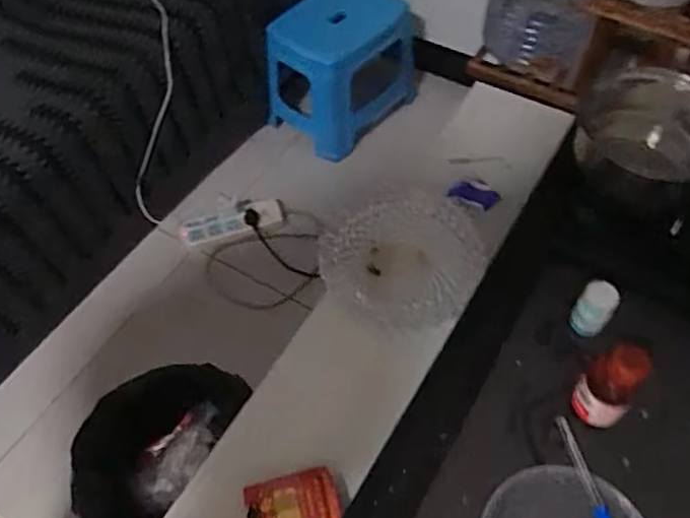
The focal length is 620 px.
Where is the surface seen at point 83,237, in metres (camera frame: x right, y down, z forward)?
(-0.516, -0.043, 1.225)

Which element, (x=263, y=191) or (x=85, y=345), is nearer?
(x=85, y=345)

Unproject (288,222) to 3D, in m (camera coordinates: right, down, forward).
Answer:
(-0.126, -0.080, 1.391)

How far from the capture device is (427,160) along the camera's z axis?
138.5cm

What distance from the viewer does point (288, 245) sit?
1.36 metres

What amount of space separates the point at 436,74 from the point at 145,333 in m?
0.95

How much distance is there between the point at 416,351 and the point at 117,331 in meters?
0.84

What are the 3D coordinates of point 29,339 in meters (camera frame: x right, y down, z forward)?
(-0.628, 0.161, 1.232)

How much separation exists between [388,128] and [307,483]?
1.06m

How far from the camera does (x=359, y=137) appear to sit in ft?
4.92

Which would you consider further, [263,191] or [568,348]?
[263,191]

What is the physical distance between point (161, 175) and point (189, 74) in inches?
9.71

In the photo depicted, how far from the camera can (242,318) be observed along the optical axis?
1297mm

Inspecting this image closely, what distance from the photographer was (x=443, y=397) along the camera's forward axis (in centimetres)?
57.3

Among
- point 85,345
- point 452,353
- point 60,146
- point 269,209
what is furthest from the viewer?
point 269,209

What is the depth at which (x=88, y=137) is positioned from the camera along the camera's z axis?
3.739 ft

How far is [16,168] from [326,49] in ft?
2.32

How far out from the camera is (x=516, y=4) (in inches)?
50.29

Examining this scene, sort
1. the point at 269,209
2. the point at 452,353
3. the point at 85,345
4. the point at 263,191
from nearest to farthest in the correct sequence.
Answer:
the point at 452,353 < the point at 85,345 < the point at 269,209 < the point at 263,191

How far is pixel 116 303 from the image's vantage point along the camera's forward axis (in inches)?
51.10

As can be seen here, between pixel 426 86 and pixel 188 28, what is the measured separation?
616 mm

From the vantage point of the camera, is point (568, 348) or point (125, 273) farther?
point (125, 273)

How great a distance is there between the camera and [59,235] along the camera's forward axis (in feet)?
3.87
